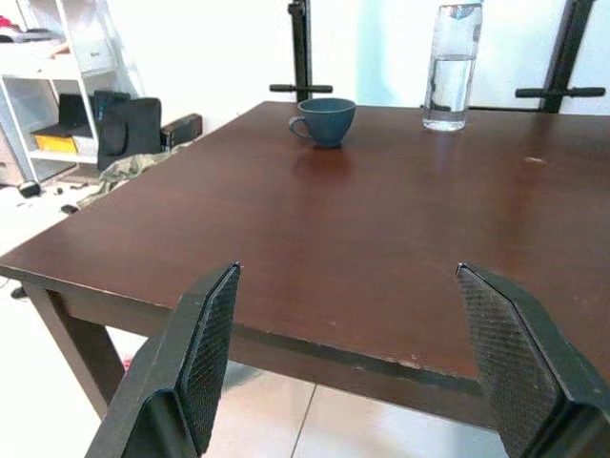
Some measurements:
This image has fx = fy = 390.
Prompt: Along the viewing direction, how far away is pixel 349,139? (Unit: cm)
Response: 68.0 cm

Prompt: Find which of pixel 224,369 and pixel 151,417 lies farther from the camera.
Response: pixel 224,369

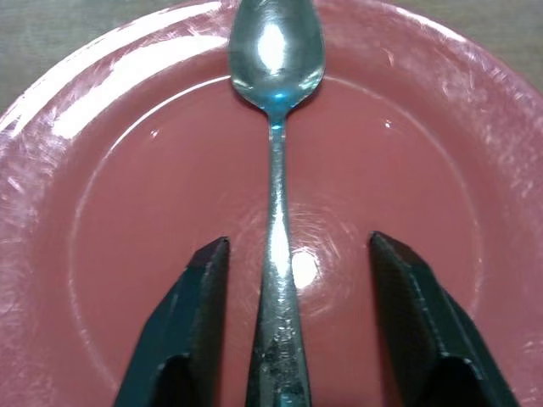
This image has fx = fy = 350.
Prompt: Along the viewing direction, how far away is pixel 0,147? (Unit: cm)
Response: 11.9 cm

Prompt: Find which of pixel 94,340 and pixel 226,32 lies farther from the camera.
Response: pixel 226,32

